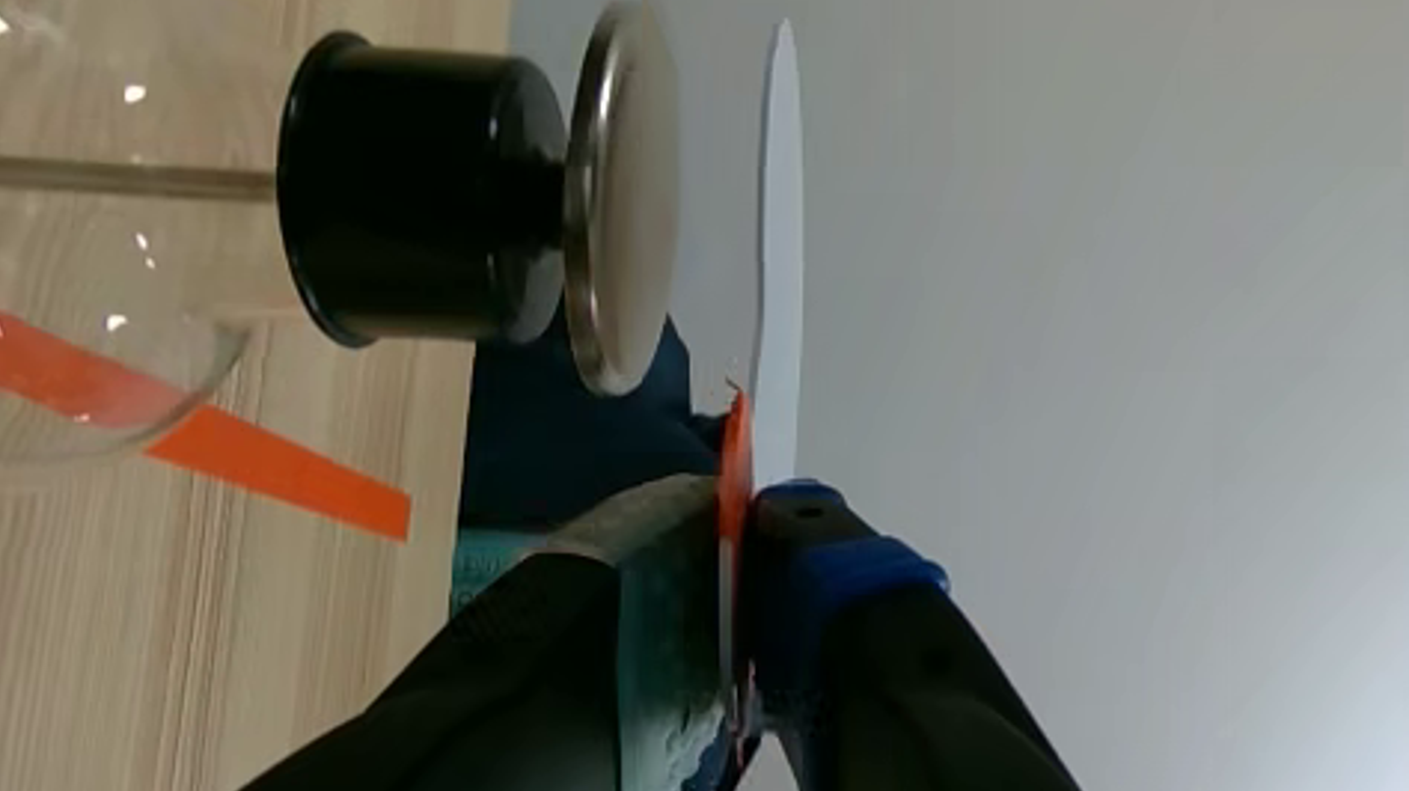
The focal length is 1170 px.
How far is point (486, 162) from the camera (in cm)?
13.6
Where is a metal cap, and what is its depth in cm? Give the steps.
Pixel: (625, 135)
Edges: (619, 4), (619, 394)
Size in the image = 394 - 4 = 390 px
Physical size ≈ 4.7 cm
Depth = focal length * physical size / size in the image = 1170 * 4.7 / 390 = 14.1 cm
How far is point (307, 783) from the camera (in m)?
0.071
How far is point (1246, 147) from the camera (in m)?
0.916
